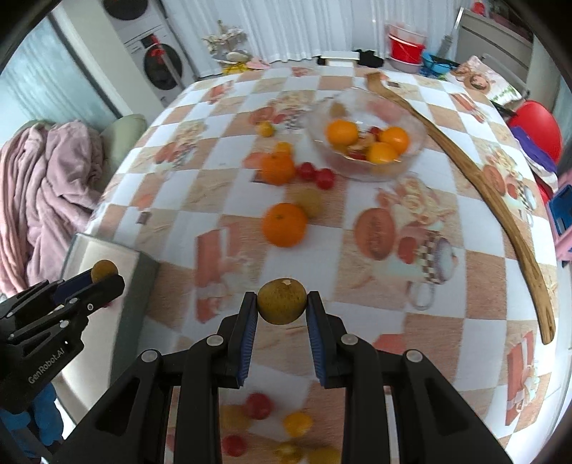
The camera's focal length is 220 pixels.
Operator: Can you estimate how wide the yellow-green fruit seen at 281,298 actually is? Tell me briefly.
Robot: Roughly 1.0 in.
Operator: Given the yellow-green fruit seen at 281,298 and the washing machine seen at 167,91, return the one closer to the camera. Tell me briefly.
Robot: The yellow-green fruit.
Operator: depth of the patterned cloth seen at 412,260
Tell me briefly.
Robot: That's 6.6 in.
